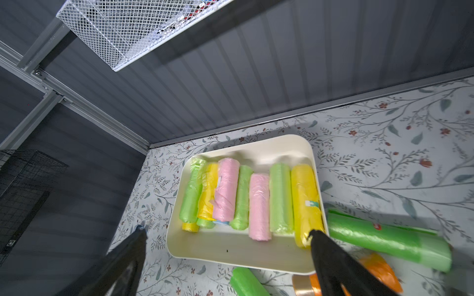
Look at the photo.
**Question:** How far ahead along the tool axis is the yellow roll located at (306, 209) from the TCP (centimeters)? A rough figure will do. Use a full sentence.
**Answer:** Moving straight along its axis, the tool tip reaches the level of the yellow roll located at (306, 209) after 18 cm.

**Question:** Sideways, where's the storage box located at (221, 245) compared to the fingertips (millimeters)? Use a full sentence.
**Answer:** With respect to the gripper tips, the lateral displacement of the storage box located at (221, 245) is 23 mm left.

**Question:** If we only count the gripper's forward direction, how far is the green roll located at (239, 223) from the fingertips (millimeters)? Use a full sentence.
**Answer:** In the gripper's forward direction, the gap from the tips to the green roll located at (239, 223) measures 200 mm.

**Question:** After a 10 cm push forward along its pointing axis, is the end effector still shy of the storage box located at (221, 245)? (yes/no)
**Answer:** Yes

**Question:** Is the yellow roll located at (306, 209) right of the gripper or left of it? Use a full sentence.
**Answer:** Horizontally, the yellow roll located at (306, 209) is offset from the gripper to the right.

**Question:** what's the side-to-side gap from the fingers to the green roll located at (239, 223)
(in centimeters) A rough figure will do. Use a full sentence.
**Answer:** The lateral move that lines the hand up with the green roll located at (239, 223) is 2 cm right.

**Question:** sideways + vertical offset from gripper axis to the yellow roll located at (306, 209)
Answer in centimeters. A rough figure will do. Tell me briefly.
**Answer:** You'd move 15 cm right and 16 cm down.

